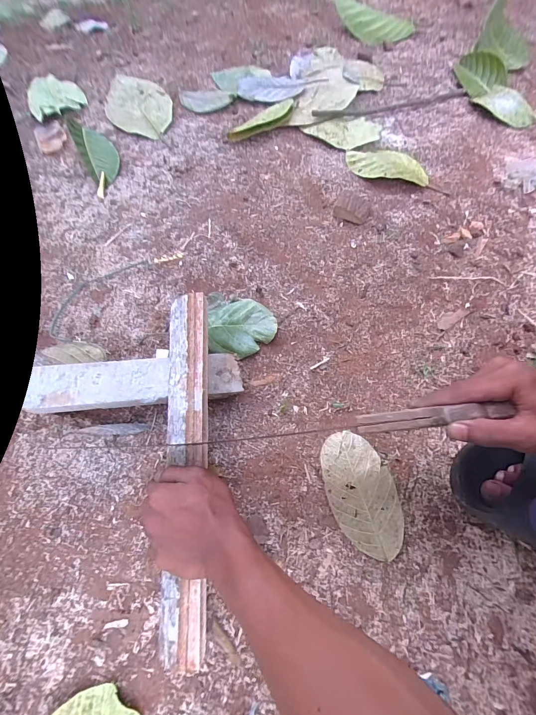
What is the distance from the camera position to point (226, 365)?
44.9cm

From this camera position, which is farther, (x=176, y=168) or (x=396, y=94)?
(x=396, y=94)

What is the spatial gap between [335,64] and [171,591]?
3.446 feet

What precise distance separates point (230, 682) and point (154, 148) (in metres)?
0.870

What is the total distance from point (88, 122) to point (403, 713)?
101.4cm

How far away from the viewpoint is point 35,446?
45.3 cm

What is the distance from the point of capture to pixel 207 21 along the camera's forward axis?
2.826ft

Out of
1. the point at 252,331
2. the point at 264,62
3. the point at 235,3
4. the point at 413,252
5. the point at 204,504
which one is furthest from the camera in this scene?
the point at 235,3

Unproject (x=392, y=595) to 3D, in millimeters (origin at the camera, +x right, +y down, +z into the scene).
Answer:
(142, 271, 366)

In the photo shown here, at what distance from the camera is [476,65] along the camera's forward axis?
2.362 feet

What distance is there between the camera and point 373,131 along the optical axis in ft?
2.144

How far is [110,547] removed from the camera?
39.7 cm

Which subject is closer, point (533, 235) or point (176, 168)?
point (533, 235)

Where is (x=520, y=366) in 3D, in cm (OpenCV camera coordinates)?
(21.1, 0.8, 26.8)

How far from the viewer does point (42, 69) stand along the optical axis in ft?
2.651

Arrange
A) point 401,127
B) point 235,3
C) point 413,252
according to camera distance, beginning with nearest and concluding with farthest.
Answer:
point 413,252 → point 401,127 → point 235,3

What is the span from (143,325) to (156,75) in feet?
2.266

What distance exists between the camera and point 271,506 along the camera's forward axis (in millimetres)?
408

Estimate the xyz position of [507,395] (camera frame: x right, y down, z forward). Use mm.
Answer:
(199, 32, 267)

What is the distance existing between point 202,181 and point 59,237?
0.289 meters

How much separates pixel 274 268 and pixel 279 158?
10.53 inches

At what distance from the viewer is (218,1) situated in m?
0.891

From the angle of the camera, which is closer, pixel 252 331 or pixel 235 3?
pixel 252 331
